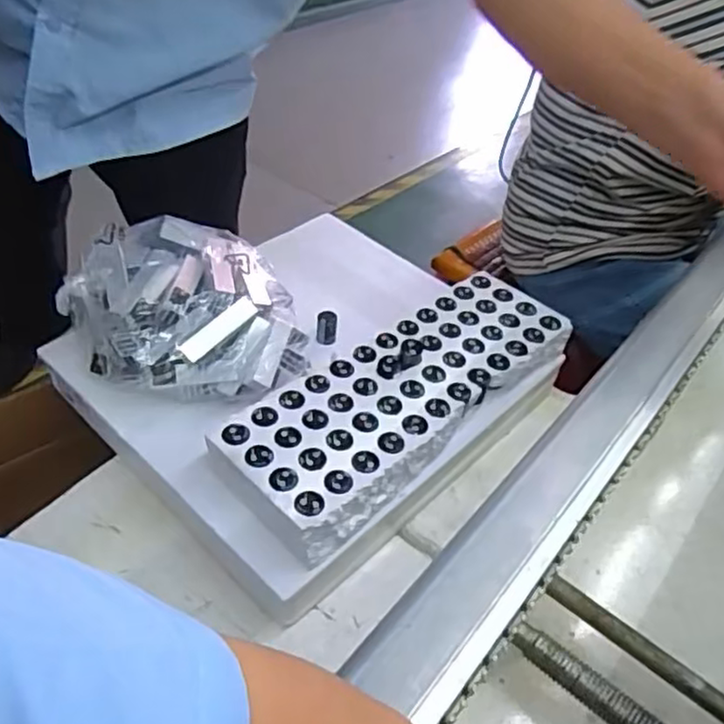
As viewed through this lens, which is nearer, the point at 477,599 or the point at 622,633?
the point at 477,599

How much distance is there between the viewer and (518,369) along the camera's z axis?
2.235 feet

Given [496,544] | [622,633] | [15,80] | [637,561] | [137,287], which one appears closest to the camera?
[496,544]

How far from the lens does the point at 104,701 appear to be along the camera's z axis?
6.63 inches

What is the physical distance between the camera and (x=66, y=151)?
2.361 feet

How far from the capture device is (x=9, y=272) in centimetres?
118.4

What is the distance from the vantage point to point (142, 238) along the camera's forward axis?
0.666 meters

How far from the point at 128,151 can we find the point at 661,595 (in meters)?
0.680

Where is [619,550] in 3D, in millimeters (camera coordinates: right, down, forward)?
(198, 145, 512)

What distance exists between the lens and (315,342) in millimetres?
747

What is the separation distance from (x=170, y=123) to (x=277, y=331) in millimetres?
277

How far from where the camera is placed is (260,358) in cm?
64.1

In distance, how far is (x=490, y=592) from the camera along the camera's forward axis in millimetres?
342

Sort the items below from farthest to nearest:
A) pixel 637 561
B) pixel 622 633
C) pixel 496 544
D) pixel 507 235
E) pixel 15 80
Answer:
pixel 507 235 → pixel 15 80 → pixel 637 561 → pixel 622 633 → pixel 496 544

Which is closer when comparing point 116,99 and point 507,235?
point 116,99

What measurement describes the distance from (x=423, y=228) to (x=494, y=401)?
1.732m

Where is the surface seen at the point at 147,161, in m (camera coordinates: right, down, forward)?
(-0.256, -0.239, 0.794)

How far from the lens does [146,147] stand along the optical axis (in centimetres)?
74.7

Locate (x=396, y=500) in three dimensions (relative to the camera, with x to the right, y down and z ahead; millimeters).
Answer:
(31, 124, 597)

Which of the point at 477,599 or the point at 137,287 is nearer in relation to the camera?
the point at 477,599

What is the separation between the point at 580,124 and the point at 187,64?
0.509 meters

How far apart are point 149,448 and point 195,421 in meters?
0.049

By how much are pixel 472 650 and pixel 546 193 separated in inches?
29.98
